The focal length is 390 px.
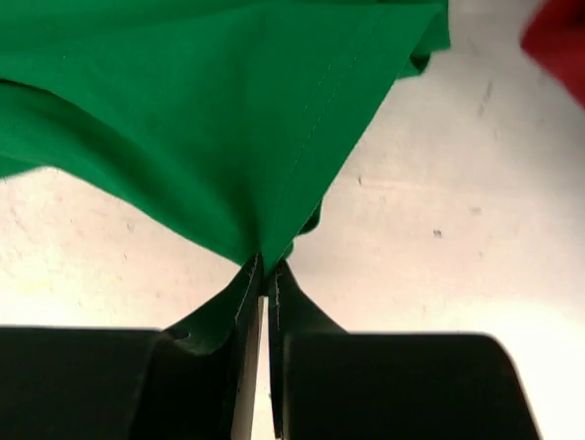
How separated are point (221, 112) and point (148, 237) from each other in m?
0.09

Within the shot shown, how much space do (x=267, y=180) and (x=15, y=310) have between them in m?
0.20

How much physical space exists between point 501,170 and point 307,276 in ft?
0.37

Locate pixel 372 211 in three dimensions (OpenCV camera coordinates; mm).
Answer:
(41, -4, 199)

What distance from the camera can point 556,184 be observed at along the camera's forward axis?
18.7 centimetres

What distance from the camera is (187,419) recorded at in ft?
0.14

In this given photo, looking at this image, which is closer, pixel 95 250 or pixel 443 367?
pixel 443 367

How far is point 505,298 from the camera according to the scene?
22.2cm

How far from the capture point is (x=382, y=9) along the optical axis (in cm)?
14.3

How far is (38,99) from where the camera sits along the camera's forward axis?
0.16 meters

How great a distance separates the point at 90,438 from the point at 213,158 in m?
0.14

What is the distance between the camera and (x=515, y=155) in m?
0.18

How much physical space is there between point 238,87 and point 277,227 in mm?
57

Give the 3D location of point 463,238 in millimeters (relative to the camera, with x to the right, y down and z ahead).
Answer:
(90, 10, 204)

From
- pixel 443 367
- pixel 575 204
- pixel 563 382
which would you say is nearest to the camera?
pixel 443 367

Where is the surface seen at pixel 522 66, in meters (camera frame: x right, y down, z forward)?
(0.097, -0.064, 0.163)

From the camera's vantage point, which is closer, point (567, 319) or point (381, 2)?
point (381, 2)

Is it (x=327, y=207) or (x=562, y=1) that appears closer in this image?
(x=562, y=1)

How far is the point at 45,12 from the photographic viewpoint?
0.14 metres

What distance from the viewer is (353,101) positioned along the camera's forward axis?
0.15 m

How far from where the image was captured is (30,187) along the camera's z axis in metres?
0.20

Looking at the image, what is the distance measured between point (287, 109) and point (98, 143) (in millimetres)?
81

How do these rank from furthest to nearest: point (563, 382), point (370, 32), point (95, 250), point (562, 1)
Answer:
1. point (563, 382)
2. point (95, 250)
3. point (370, 32)
4. point (562, 1)
